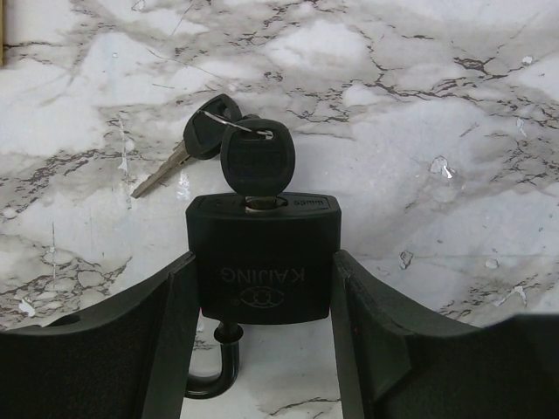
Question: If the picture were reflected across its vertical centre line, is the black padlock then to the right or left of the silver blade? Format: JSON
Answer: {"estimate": "left"}

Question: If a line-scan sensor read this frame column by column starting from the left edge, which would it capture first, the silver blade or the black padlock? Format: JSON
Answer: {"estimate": "the silver blade"}

